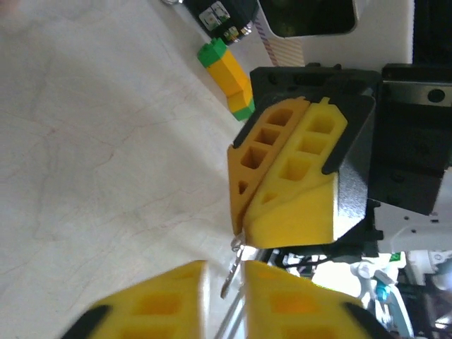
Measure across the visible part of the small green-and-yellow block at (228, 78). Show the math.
Real size ≈ 4.4 cm
Edges: (218, 85), (243, 70)
Apparent size = √((243 - 218)² + (85 - 70)²) = 29 px
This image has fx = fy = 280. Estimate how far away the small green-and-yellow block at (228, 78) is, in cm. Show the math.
Depth = focal length × real size / apparent size = 280 × 4.4 / 29 = 42.5 cm
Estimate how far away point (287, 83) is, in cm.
14.8
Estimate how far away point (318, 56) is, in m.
0.15
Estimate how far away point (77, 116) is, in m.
0.25
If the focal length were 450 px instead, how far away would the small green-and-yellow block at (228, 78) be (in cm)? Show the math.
Depth = focal length × real size / apparent size = 450 × 4.4 / 29 = 68.3 cm
